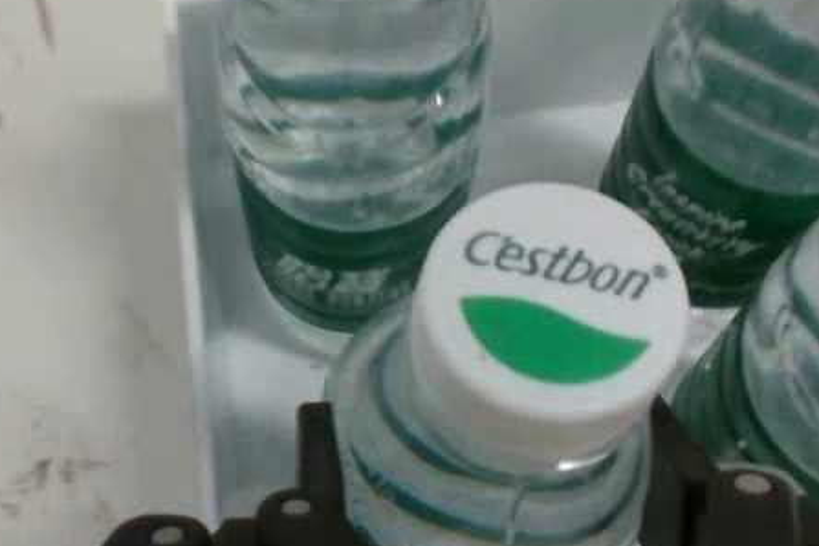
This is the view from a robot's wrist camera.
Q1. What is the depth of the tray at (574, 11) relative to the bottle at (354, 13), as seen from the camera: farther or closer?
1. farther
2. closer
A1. 1

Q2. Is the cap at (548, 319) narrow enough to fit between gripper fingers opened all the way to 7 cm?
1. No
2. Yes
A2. 2

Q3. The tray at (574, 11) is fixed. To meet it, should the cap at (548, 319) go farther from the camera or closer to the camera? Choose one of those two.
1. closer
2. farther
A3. 2

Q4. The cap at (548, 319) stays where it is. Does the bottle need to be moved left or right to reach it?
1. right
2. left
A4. 1

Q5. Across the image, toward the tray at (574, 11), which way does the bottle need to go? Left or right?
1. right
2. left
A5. 1

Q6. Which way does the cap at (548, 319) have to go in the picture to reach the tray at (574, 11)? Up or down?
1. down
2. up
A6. 2

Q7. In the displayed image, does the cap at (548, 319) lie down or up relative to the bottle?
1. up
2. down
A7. 2

